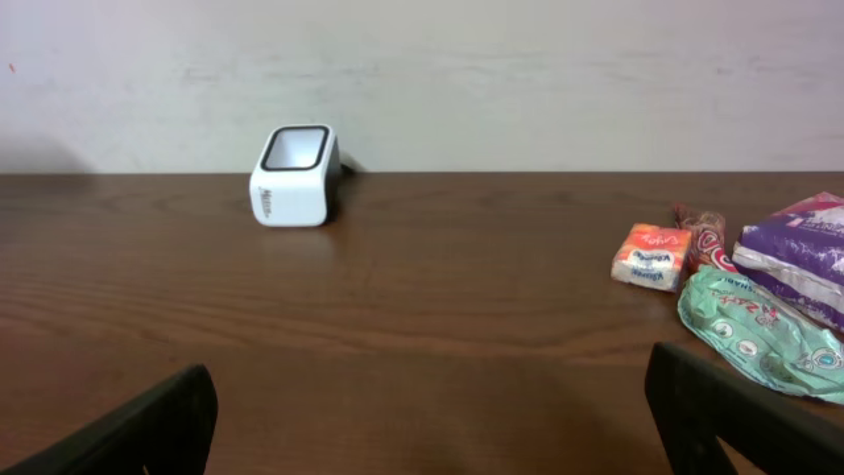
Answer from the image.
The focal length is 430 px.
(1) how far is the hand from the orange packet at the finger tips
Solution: ~13.2 in
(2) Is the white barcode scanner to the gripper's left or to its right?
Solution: Left
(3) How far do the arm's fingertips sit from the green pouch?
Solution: ~11.9 in
